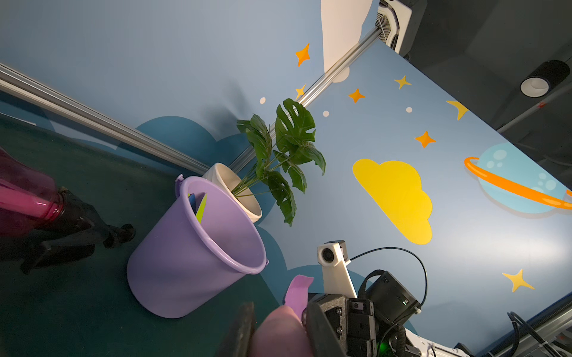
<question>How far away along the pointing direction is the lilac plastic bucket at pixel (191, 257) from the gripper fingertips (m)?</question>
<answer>~0.156 m.</answer>
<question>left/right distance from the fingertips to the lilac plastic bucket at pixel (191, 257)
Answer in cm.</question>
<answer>Left: 13.0 cm.</answer>
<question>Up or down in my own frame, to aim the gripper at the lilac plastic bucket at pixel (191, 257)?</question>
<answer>Down.</answer>
